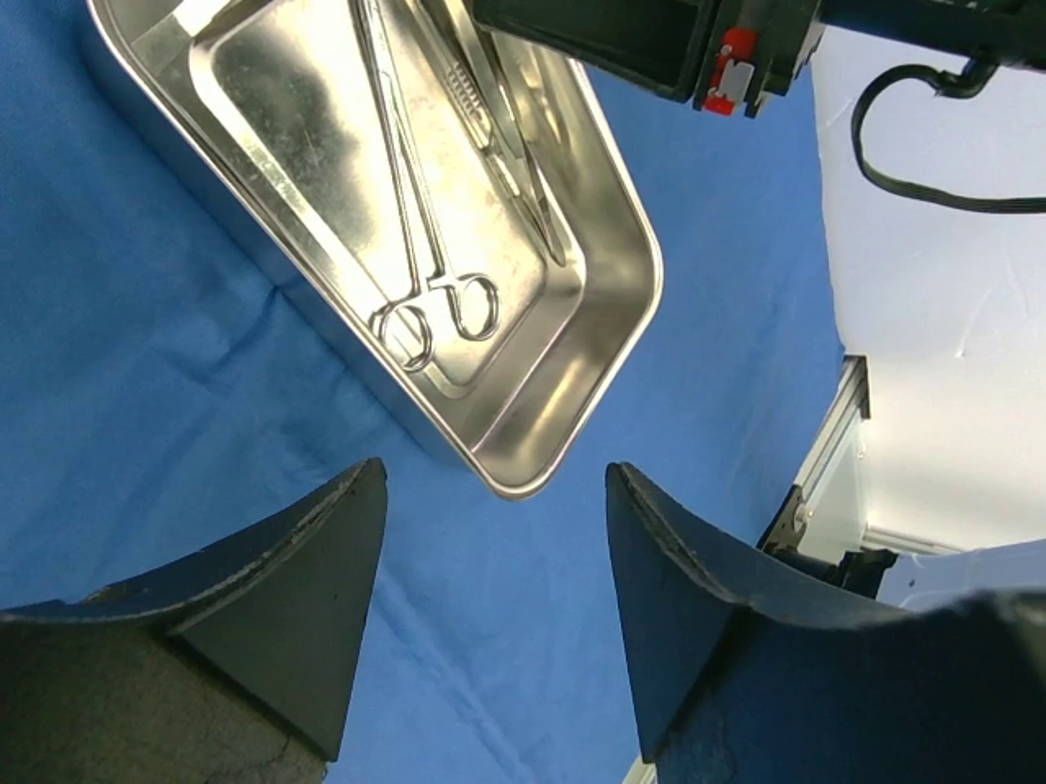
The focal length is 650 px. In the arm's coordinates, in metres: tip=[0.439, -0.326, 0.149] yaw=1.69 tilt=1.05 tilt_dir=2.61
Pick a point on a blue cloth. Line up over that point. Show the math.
Blue cloth: pixel (175, 404)
Spot straight below the gripper: (263, 416)
Offset right in the image ≈ -0.029 m
Offset up in the image ≈ 0.007 m
Image right, in the arm's axes = (cos(yaw), sin(yaw)) = (cos(1.69), sin(1.69)) = (-0.119, 0.993)
Image up, in the arm's axes = (-sin(yaw), cos(yaw)) = (-0.993, -0.119)
Move = offset right × image right + offset up × image up = -0.029 × (-0.119, 0.993) + 0.007 × (-0.993, -0.119) = (-0.003, -0.030) m
Target = tip + move = (0.439, -0.326) + (-0.003, -0.030) = (0.436, -0.356) m
Distance to move = √((-0.003)² + (-0.030)²) = 0.030 m
Lined up already (within 0.02 m)? 0.030 ≥ 0.02, so no
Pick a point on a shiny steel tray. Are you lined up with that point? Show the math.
Shiny steel tray: pixel (270, 89)
Spot straight below the gripper: (263, 416)
Offset right in the image ≈ 0.005 m
Offset up in the image ≈ 0.115 m
Image right, in the arm's axes = (cos(yaw), sin(yaw)) = (cos(1.69), sin(1.69)) = (-0.119, 0.993)
Image up, in the arm's axes = (-sin(yaw), cos(yaw)) = (-0.993, -0.119)
Move = offset right × image right + offset up × image up = 0.005 × (-0.119, 0.993) + 0.115 × (-0.993, -0.119) = (-0.115, -0.009) m
Target = tip + move = (0.439, -0.326) + (-0.115, -0.009) = (0.324, -0.335) m
Distance to move = √((-0.115)² + (-0.009)²) = 0.115 m
Lined up (within 0.02 m)? 0.115 ≥ 0.02, so no
